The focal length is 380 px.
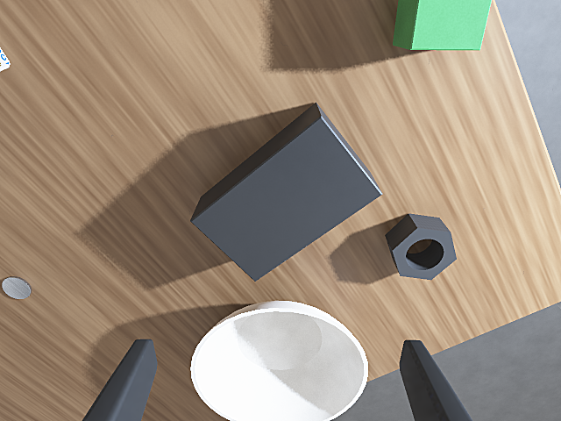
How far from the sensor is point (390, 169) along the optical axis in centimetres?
24.6

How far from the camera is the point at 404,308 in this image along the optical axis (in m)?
0.299

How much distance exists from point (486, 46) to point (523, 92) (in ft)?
0.125

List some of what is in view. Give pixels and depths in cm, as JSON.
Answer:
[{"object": "bowl", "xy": [279, 365], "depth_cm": 32.3}, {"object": "nut", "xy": [429, 256], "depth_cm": 26.6}, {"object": "coin", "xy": [17, 288], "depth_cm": 28.9}, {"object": "cube", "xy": [441, 24], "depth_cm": 17.7}, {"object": "box", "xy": [286, 195], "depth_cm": 21.6}]

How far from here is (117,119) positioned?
23.2 centimetres

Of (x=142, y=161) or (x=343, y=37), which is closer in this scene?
(x=343, y=37)

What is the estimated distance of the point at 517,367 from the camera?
130.9cm

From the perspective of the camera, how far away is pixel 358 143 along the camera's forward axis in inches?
9.38

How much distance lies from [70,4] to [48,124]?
0.071 m

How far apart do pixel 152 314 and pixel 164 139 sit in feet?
0.481

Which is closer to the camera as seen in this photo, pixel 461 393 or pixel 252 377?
pixel 252 377

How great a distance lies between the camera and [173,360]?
0.327 meters

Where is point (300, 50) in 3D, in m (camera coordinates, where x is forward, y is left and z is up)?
(0.214, -0.011, 0.090)

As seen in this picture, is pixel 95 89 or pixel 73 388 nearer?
pixel 95 89

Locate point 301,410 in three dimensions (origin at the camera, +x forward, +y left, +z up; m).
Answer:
(0.313, -0.018, -0.165)

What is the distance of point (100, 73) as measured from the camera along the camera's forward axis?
0.721 feet

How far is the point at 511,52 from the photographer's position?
0.214 meters

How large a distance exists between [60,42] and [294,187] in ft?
0.504
